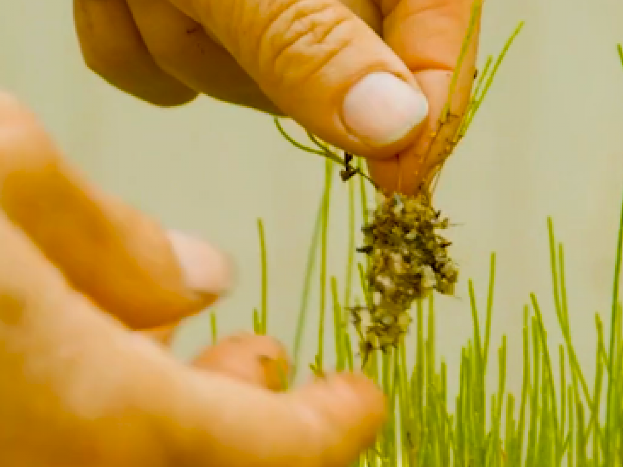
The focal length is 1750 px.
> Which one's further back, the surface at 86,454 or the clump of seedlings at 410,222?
It's the clump of seedlings at 410,222.
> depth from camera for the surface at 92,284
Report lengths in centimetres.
That's 22.2 cm.
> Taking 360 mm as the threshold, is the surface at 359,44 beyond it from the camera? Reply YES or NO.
NO.
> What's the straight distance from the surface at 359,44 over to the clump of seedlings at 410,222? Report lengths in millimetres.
Looks like 32 mm.
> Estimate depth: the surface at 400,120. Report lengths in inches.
It's about 10.8 in away.
